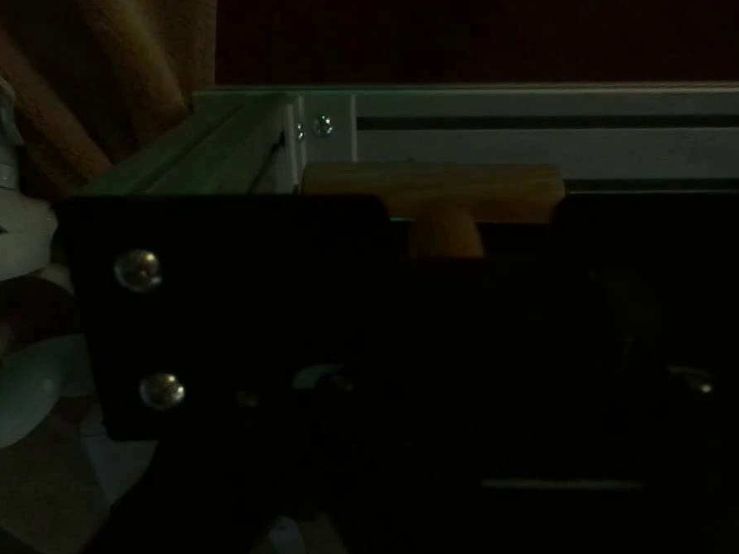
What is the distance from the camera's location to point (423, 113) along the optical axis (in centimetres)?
37.1

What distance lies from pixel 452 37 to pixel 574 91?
0.085m

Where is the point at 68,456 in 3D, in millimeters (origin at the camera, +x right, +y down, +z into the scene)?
(-256, 153, 513)

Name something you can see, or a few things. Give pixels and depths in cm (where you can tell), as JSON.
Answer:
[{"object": "handle", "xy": [448, 238]}, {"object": "rail", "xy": [579, 147], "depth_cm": 38.0}]

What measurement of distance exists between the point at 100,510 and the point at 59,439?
85mm

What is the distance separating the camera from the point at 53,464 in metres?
0.517

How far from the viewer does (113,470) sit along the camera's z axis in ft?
1.445

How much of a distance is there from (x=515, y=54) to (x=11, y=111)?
317mm

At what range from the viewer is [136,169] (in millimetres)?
194

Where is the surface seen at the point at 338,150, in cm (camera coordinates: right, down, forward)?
(-1.9, -7.7, 37.2)

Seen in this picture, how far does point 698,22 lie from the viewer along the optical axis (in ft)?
1.272

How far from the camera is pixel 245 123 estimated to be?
272 mm

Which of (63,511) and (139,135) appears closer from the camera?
(139,135)

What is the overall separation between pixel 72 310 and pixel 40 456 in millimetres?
160

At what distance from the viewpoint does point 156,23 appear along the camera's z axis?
37.7 cm

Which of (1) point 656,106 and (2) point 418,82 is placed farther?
(2) point 418,82

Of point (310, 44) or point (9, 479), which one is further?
point (9, 479)

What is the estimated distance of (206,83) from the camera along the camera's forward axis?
15.72 inches
